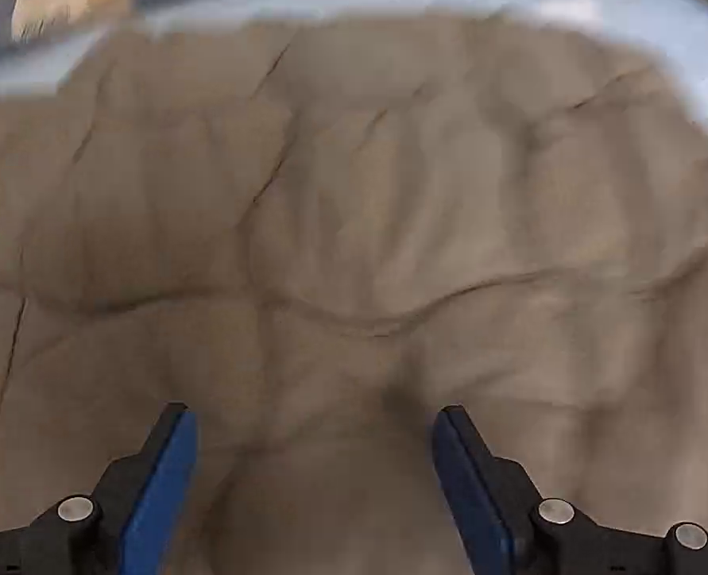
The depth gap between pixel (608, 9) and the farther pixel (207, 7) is 132 mm.
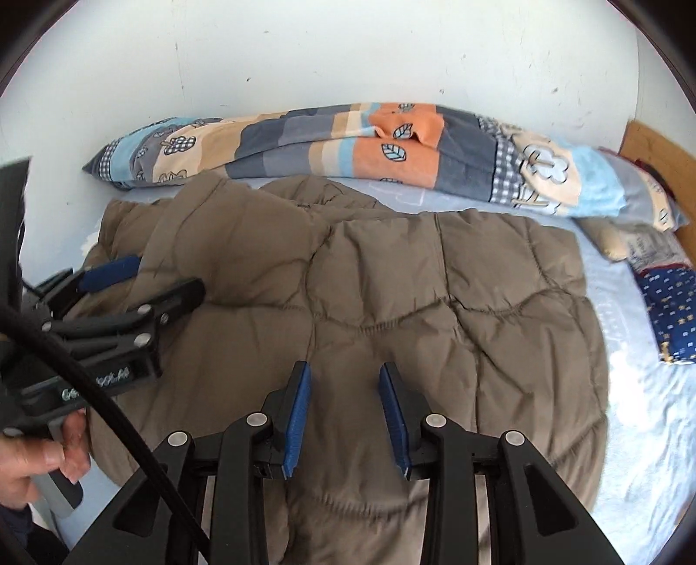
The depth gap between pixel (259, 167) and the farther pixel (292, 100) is 246 mm.
